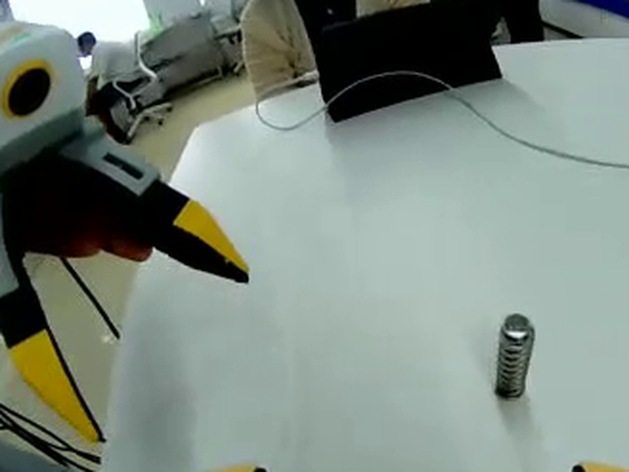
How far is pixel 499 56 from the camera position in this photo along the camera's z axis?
0.515m

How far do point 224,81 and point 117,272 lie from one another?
269.4cm

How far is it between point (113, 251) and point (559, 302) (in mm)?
258

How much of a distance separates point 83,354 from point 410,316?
68.81 inches

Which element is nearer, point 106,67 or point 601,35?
point 601,35

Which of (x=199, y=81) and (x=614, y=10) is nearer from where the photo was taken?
(x=614, y=10)

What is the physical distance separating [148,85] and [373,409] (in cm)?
408.7

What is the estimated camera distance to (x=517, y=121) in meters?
0.358

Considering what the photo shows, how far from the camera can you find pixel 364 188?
13.39 inches

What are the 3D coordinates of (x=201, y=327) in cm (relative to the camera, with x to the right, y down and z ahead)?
(-8.3, 6.2, 27.7)

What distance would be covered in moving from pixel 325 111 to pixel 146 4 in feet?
14.542

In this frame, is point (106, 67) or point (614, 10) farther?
point (106, 67)

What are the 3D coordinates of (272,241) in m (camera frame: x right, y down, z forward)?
(-0.034, 0.004, 0.323)

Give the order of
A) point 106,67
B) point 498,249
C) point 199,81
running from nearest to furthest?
point 498,249
point 106,67
point 199,81

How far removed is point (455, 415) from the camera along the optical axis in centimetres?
17.3

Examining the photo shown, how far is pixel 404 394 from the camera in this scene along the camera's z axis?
191mm

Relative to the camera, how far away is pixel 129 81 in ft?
10.513

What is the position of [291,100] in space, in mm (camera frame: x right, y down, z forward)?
(-41, -198, 571)

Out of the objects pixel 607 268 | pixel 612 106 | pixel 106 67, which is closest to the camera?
pixel 607 268

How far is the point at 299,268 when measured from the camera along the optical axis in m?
0.289

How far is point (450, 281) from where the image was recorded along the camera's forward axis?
236 mm

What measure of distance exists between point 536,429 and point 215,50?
4.506 m

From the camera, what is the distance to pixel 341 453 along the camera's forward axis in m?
0.179
